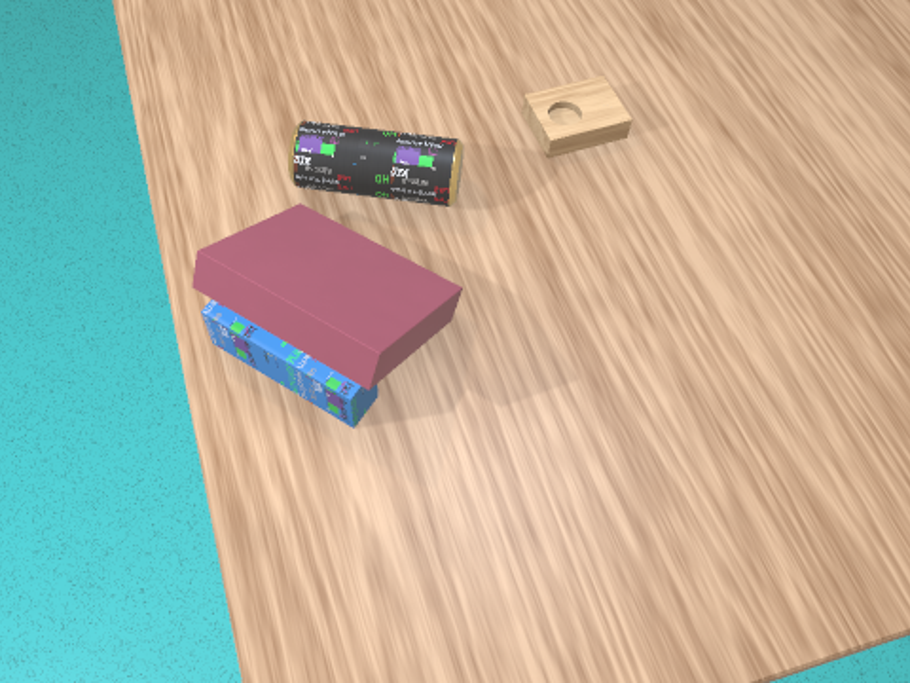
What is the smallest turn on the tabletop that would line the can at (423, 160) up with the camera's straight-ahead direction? 86°
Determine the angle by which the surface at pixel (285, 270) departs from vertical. 62°
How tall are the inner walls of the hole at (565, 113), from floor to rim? 7 mm
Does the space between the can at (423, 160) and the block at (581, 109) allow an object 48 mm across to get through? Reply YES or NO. YES
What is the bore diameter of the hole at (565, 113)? 28 mm
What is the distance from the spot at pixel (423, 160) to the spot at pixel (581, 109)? 161 mm
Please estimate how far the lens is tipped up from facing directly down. 32°
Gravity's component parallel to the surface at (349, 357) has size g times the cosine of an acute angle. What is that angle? 28°
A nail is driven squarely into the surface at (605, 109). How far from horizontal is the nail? 90°
